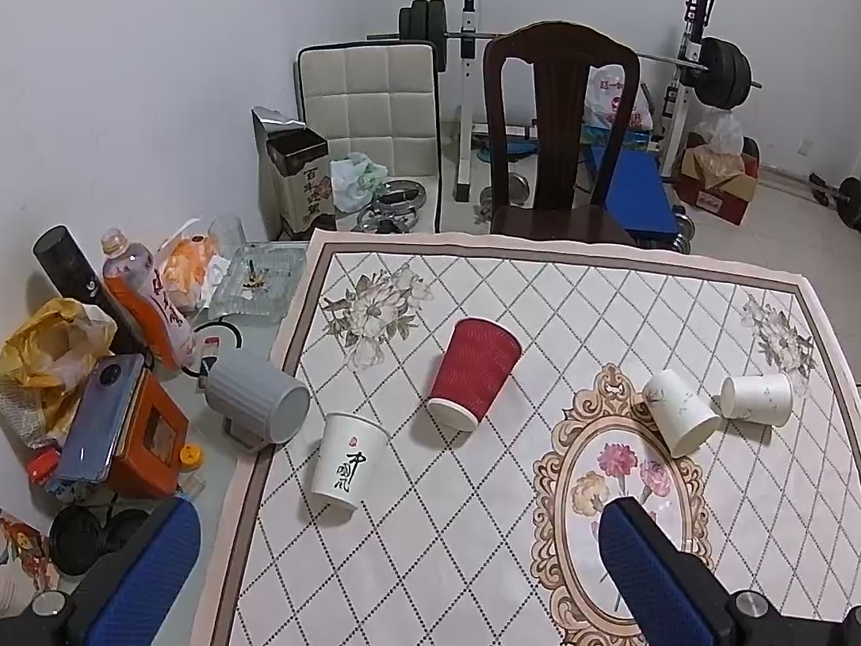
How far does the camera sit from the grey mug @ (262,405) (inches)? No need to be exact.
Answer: 20
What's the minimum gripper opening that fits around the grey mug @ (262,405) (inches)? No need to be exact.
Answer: 5
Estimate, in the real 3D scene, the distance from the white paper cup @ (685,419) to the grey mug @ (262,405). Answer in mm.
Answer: 453
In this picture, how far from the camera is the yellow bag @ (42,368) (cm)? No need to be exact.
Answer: 43
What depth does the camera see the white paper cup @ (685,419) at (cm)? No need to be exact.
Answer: 46
